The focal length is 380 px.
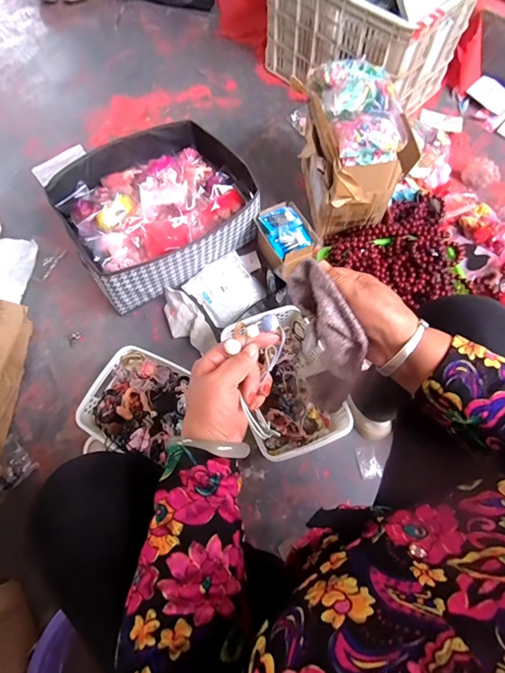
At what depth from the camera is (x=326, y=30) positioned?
3.466 feet

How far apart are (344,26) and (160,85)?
621 millimetres

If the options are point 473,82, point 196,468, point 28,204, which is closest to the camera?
point 196,468

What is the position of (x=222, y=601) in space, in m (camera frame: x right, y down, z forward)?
(-0.023, 0.199, 0.284)

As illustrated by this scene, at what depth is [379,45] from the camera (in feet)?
3.225

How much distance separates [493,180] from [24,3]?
1.842 m

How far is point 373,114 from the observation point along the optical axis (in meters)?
0.768

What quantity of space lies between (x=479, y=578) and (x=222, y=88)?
1441 millimetres

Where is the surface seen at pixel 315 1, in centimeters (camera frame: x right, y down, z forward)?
(17.0, -90.0, 101.4)

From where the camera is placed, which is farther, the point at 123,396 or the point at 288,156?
the point at 288,156

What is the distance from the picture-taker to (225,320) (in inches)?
35.34

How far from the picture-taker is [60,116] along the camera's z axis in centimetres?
122.9

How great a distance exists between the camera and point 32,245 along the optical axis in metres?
1.013

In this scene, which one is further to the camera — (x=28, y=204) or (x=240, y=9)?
(x=240, y=9)

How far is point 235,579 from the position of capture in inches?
11.83

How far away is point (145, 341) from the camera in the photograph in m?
0.908

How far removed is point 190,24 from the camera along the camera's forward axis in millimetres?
1414

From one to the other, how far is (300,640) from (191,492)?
0.125m

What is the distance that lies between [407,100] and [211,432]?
4.104 ft

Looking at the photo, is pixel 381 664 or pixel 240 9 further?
pixel 240 9

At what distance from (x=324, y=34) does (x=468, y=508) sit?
1.261m

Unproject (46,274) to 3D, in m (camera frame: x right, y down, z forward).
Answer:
(-0.536, -0.161, 0.984)

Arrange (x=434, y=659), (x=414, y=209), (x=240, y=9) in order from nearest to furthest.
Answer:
(x=434, y=659) < (x=414, y=209) < (x=240, y=9)
